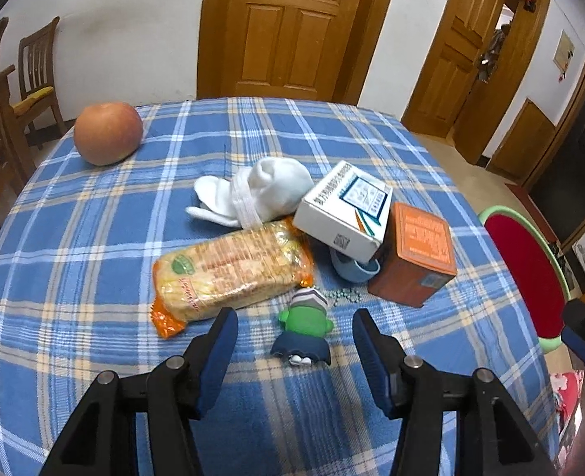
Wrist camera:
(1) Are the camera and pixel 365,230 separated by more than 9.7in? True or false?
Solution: false
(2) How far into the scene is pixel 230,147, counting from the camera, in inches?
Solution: Its depth is about 9.5in.
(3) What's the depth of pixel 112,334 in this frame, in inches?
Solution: 4.5in, roughly.
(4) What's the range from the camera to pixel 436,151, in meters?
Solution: Close to 1.763m.
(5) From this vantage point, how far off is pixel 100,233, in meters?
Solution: Approximately 0.155m.
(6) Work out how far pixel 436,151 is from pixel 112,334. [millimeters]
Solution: It's about 2235mm.
